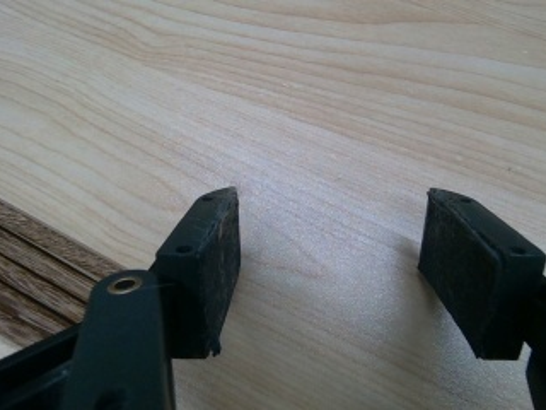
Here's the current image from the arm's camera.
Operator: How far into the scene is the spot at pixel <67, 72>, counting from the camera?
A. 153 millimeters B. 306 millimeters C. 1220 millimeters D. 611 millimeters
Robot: A
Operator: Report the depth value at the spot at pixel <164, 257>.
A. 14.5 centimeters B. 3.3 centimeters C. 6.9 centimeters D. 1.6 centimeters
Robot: C
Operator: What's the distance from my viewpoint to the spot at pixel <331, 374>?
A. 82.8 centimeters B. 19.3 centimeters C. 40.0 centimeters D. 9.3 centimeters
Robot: D
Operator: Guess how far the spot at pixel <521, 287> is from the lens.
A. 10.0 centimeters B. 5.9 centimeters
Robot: B
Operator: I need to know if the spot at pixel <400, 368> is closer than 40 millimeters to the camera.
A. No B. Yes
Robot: A
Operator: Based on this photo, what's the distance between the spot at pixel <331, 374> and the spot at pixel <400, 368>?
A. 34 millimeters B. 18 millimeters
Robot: B
